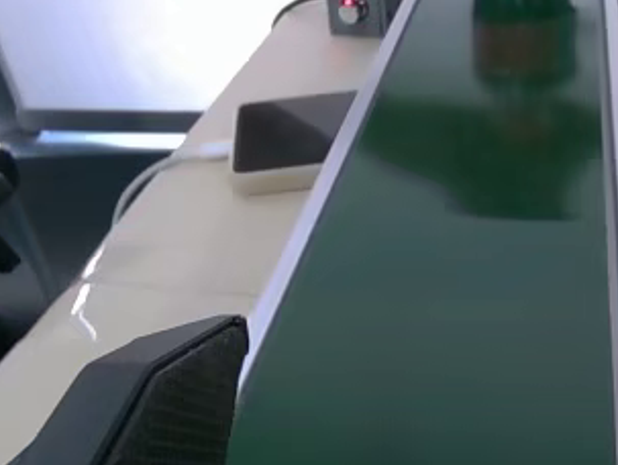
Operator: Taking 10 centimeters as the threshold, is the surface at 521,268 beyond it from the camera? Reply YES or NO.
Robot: YES
